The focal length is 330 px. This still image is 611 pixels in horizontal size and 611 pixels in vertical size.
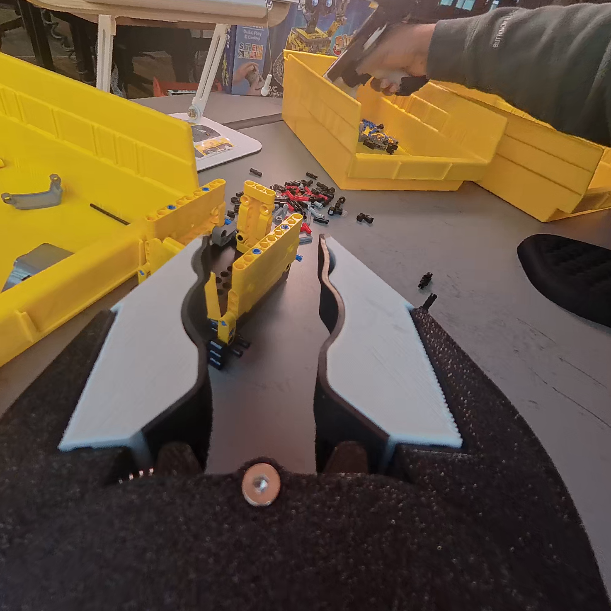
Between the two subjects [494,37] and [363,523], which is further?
[494,37]

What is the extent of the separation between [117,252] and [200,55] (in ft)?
8.13

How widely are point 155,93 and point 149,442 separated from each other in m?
2.33

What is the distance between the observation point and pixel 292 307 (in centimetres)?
26.0

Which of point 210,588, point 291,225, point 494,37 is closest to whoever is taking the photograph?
point 210,588

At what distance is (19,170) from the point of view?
0.952 feet

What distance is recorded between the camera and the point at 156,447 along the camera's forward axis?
65mm

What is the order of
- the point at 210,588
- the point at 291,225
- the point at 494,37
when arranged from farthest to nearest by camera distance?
the point at 494,37
the point at 291,225
the point at 210,588

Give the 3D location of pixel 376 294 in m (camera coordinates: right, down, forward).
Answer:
(0.020, -0.005, 0.103)

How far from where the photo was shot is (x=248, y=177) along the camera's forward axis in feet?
1.28

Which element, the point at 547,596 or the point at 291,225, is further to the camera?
the point at 291,225

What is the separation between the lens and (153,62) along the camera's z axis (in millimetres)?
1974

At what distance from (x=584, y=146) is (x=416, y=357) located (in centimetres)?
43.7

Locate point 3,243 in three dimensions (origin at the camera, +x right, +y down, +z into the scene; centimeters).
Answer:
(-23.2, -4.8, 22.6)

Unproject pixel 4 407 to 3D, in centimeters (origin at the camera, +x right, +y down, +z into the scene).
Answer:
(-15.6, 5.2, 16.2)

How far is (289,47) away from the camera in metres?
0.59

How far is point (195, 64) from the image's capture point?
199.7cm

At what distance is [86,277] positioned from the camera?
17.4 cm

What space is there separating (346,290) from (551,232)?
0.47 metres

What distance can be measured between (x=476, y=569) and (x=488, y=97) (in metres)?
0.78

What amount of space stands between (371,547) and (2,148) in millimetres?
436

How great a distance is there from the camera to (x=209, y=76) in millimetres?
402
